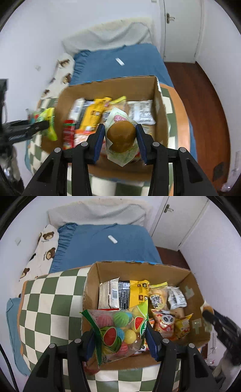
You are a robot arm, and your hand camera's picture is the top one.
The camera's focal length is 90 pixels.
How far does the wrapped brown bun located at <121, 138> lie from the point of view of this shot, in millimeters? Around 103 mm.
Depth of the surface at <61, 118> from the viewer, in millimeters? The camera is 299 mm from the surface at <61, 118>.
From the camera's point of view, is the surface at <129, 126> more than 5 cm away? Yes.
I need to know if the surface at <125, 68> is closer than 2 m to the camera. Yes.
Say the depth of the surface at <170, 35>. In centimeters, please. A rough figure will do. Looks like 110 cm.
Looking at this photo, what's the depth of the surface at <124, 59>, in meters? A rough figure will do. Roughly 1.07 m from the viewpoint.
